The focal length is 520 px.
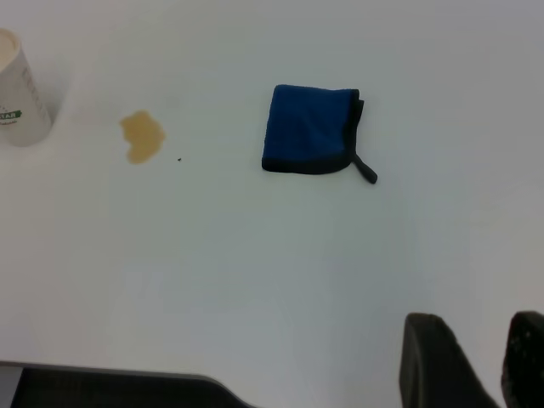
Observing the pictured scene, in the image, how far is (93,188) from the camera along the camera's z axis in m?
0.577

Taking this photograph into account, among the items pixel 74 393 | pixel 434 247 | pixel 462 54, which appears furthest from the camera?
pixel 462 54

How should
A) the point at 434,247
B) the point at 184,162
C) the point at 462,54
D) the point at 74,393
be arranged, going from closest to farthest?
the point at 74,393
the point at 434,247
the point at 184,162
the point at 462,54

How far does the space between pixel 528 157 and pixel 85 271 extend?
1.608 feet

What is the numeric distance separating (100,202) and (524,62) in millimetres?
544

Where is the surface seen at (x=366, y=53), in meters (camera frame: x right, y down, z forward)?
(0.129, -0.201, 0.676)

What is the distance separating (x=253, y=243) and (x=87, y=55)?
364 mm

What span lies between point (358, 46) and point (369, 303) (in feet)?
1.184

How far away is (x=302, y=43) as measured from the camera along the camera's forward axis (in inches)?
27.23

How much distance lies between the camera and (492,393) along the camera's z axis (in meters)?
0.445

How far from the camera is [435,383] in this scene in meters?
0.090

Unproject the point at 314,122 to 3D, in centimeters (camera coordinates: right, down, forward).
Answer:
(5.5, -10.0, 60.0)

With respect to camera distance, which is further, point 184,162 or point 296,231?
point 184,162

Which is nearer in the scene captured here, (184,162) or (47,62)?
(184,162)

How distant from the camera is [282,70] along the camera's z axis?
2.185 ft

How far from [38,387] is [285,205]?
0.954ft

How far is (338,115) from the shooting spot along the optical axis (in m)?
0.605

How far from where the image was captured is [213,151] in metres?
0.599

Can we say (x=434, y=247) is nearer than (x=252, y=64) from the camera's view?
Yes

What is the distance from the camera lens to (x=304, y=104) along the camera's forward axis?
615mm

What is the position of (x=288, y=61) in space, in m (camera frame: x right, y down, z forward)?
(0.028, -0.191, 0.674)

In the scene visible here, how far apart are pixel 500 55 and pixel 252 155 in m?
0.349

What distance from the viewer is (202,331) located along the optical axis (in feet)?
1.590
